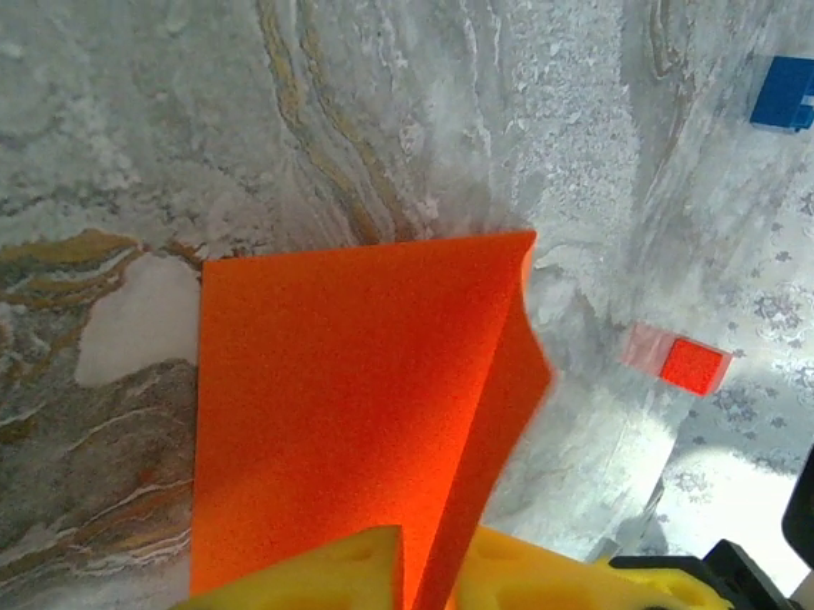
> the move, not forward, that aims the claw at the small blue cube at column 794, row 79? Answer in a sentence.
Go 185mm right and 72mm up.
> Along the gripper's forward direction, how far do the fingertips have left to the small blue cube at column 794, row 79? Tell me briefly.
About 237mm.
> Report the distance the orange sheet at column 375, row 376 lies ahead of the fingertips along the gripper's heading. Tell me briefly.
Close to 30mm.
> For pointing straight at the orange sheet at column 375, row 376, is the needed shift up or down in the camera frame? Answer in a sentence.
That's a move up.
> How far is the orange sheet at column 375, row 376 laterally from where the fingertips are? Tell me briefly.
9mm left, approximately.
